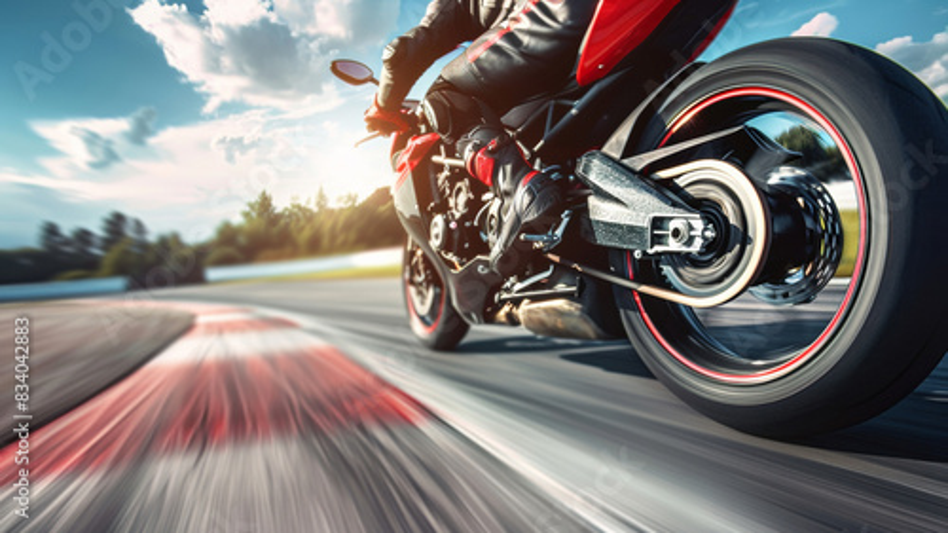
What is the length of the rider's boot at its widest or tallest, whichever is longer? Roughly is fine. 32 cm
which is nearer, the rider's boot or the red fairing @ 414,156 the rider's boot
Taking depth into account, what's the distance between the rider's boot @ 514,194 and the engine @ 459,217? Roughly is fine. 38 cm
